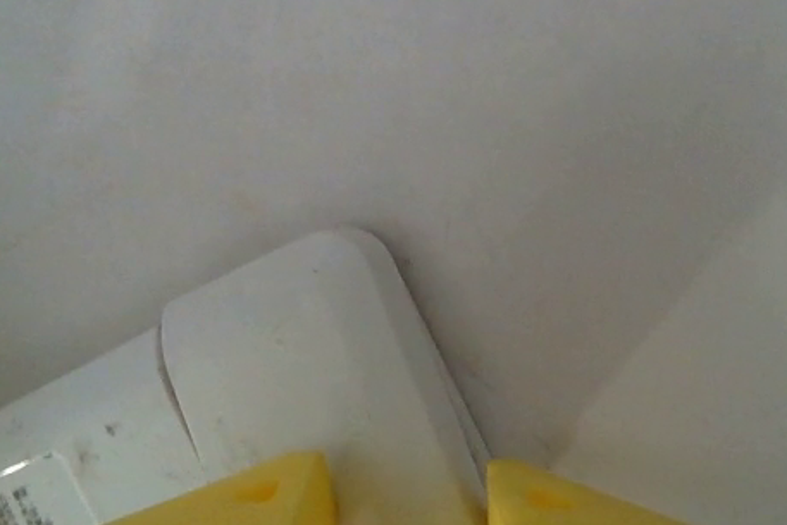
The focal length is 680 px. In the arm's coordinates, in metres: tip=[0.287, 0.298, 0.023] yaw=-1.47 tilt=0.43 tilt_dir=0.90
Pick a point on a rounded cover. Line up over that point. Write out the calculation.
Rounded cover: pixel (295, 357)
Where the gripper would land: (404, 494)
Error right in the image ≈ -0.016 m
Error up in the image ≈ 0.018 m
Image right, in the arm's axes = (cos(yaw), sin(yaw)) = (cos(-1.47), sin(-1.47)) = (0.101, -0.995)
Image up, in the arm's axes = (-sin(yaw), cos(yaw)) = (0.995, 0.101)
Move = error right * image right + error up * image up = -0.016 * (0.101, -0.995) + 0.018 * (0.995, 0.101) = (0.016, 0.018) m
Goal = tip + move = (0.287, 0.298) + (0.016, 0.018) = (0.303, 0.316) m
Length of the move = sqrt(0.016^2 + 0.018^2) = 0.024 m
Lined up before the move (within 0.02 m)? 0.024 >= 0.02, so no
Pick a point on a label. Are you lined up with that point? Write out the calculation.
Label: pixel (11, 520)
Where the gripper would land: (404, 494)
Error right in the image ≈ -0.069 m
Error up in the image ≈ -0.016 m
Image right, in the arm's axes = (cos(yaw), sin(yaw)) = (cos(-1.47), sin(-1.47)) = (0.101, -0.995)
Image up, in the arm's axes = (-sin(yaw), cos(yaw)) = (0.995, 0.101)
Move = error right * image right + error up * image up = -0.069 * (0.101, -0.995) + (-0.016) * (0.995, 0.101) = (-0.023, 0.067) m
Goal = tip + move = (0.287, 0.298) + (-0.023, 0.067) = (0.264, 0.365) m
Length of the move = sqrt((-0.023)^2 + 0.067^2) = 0.071 m
Lined up (within 0.02 m)? 0.071 >= 0.02, so no
